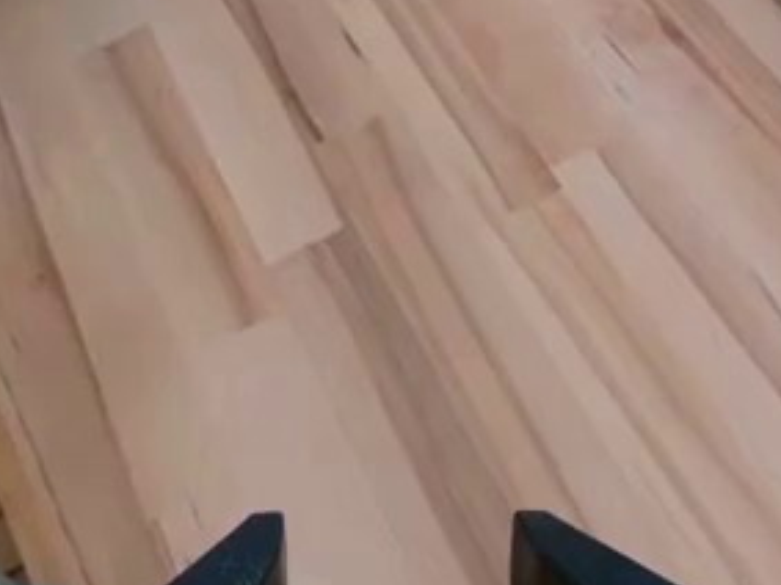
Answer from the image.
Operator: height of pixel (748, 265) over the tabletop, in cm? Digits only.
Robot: 0.0
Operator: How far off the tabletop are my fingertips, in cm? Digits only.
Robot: 24.8
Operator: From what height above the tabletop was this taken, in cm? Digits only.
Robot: 35.6
